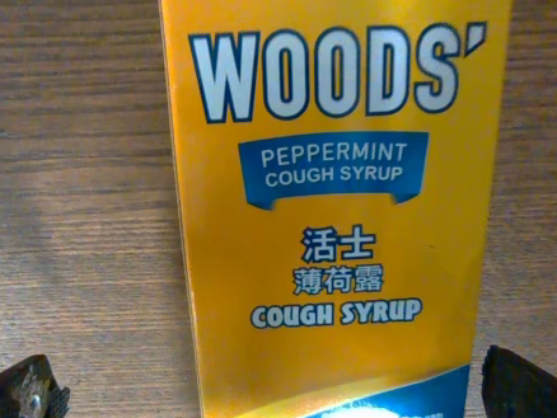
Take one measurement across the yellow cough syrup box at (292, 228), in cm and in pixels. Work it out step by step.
Real size: about 5.2 cm
Opposite edges: (182, 228), (485, 228)
Size in pixels = 485 - 182 = 303 px
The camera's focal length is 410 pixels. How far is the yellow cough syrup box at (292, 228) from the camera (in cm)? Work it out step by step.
Depth = focal length * real size / size in pixels = 410 * 5.2 / 303 = 7.0 cm
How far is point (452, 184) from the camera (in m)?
0.07
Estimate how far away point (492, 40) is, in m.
0.06
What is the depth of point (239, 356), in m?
0.08
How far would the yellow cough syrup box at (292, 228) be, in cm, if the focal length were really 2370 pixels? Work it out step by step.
Depth = focal length * real size / size in pixels = 2370 * 5.2 / 303 = 40.7 cm
